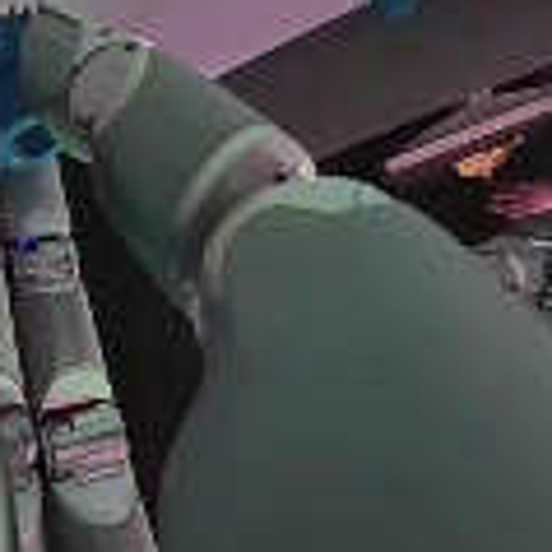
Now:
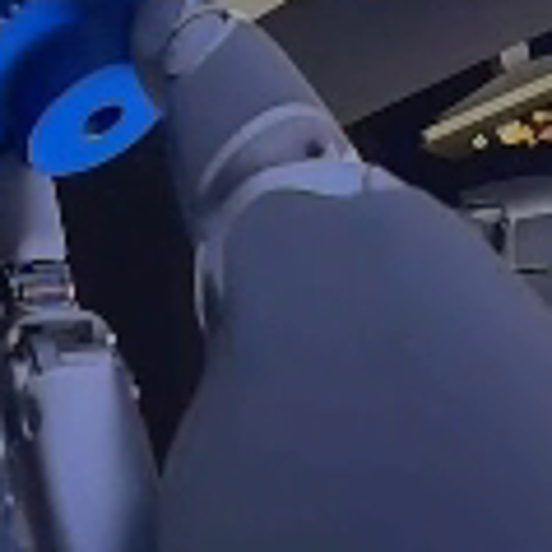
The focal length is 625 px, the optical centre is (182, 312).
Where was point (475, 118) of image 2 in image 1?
[439, 151]
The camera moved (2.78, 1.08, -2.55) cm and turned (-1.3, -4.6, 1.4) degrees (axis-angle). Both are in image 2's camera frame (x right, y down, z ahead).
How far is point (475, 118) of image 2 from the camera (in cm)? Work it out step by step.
Same point in image 1: (439, 151)
Lens distortion: too large to triangulate
Estimated depth ≈ 160.6 cm
